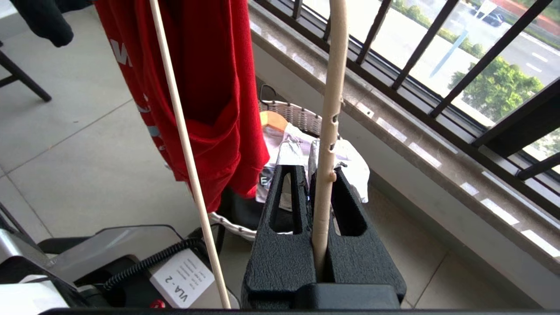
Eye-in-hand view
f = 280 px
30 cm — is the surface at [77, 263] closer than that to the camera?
No
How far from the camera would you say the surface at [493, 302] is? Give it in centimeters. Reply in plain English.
Relative to the camera, the surface at [493, 302] sits at a depth of 88.6 cm.
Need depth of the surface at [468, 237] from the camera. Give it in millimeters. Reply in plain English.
The surface at [468, 237] sits 851 mm from the camera.
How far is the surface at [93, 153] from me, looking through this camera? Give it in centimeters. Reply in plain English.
From the lens, the surface at [93, 153] is about 97.8 cm away.
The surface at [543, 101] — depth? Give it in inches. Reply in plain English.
Seen from the camera, the surface at [543, 101] lies at a depth of 23.0 in.
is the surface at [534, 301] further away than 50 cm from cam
Yes
